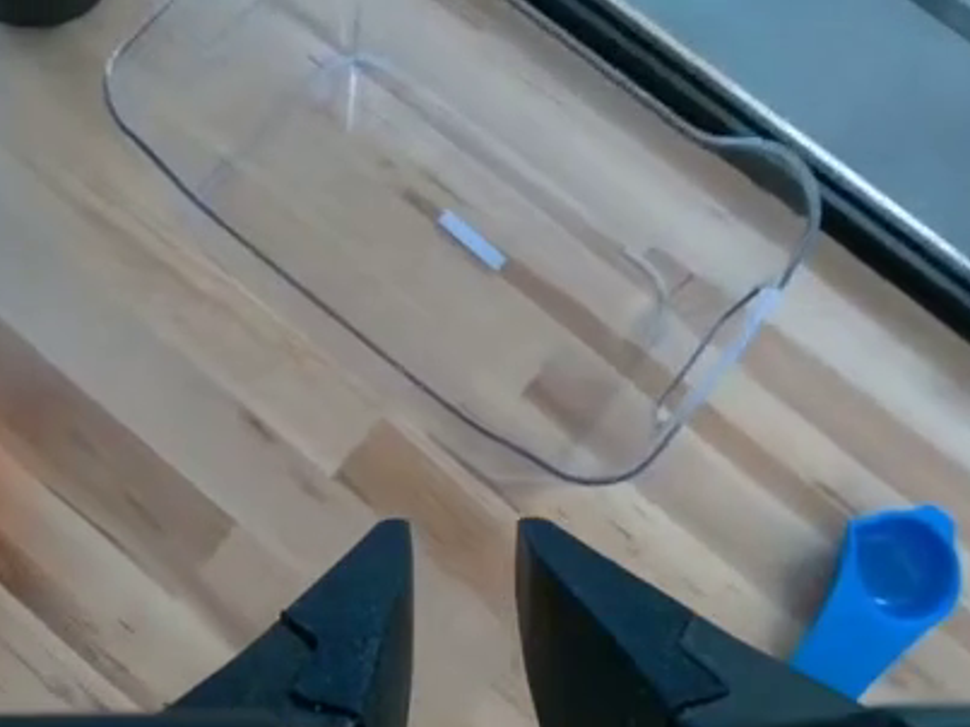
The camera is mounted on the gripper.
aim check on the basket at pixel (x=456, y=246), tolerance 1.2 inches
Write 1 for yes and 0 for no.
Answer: 1
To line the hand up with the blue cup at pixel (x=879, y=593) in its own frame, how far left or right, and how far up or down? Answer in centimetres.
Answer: right 21.8 centimetres and down 15.2 centimetres
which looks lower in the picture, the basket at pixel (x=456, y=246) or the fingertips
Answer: the fingertips
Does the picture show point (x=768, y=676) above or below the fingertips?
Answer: below
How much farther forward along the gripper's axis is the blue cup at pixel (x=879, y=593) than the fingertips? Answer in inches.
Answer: 8.7 inches
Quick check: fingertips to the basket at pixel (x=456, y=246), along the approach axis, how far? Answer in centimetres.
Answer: 31.4 centimetres
